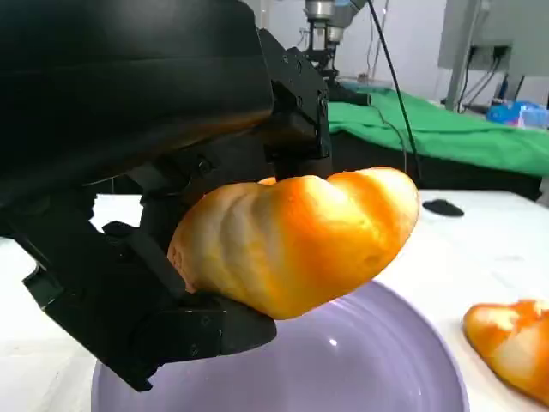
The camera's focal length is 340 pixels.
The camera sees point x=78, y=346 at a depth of 0.21 m.
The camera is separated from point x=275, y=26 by 1.51 m.
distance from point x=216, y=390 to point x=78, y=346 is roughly 0.10 m
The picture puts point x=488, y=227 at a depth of 0.44 m.
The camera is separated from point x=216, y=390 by 0.19 m.
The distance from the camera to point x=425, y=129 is 0.57 m.
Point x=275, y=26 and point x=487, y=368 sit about 1.59 m from each other.
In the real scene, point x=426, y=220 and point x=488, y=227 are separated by 0.08 m, point to point.
